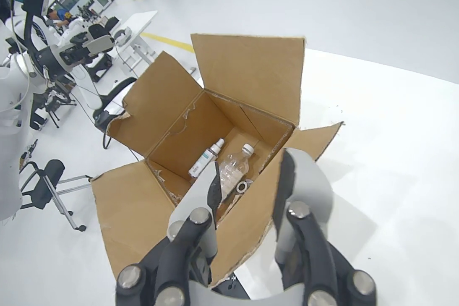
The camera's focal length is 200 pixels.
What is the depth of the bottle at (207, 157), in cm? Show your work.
True size ≈ 13.6 cm
Edge pixels: (190, 175), (224, 141)
Apparent size = √((224 - 190)² + (175 - 141)²) = 48 px
Distance from the camera = focal length · true size / apparent size = 200 · 13.6 / 48 = 56.7 cm
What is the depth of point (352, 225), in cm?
36.2
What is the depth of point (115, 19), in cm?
296.3
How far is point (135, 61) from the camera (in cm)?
331.1
